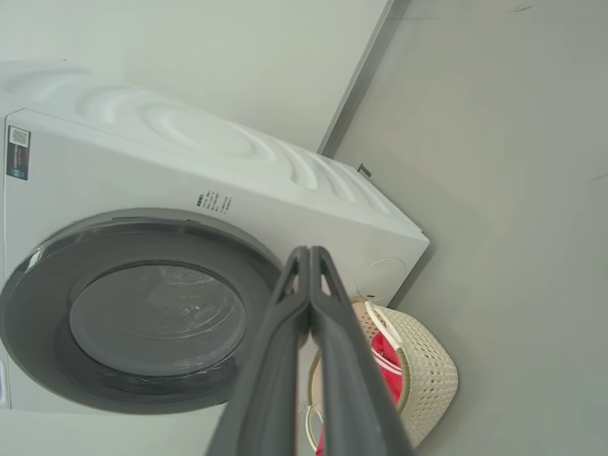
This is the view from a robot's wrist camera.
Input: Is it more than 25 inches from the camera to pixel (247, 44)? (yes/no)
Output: Yes
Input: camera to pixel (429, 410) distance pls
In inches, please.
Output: 16.2 inches
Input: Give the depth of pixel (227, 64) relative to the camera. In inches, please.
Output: 31.5 inches
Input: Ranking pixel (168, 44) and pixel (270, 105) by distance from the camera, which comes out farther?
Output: Pixel (270, 105)
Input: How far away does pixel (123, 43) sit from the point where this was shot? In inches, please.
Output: 28.3 inches
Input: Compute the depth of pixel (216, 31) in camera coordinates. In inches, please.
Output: 30.3 inches
